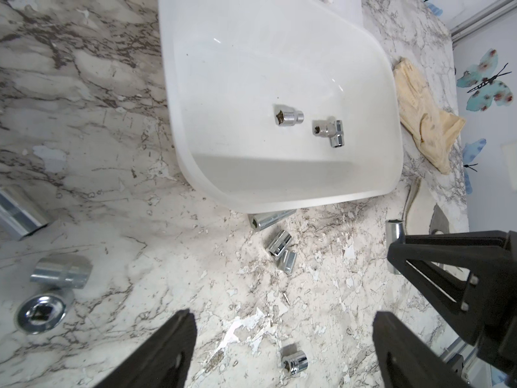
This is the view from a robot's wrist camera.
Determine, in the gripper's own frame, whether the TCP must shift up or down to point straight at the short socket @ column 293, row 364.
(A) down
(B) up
A

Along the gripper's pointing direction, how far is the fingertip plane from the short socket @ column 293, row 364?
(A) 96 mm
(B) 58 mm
B

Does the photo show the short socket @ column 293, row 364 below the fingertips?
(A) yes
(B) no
A

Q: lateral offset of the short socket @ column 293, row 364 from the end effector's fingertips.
Right by 10 mm.

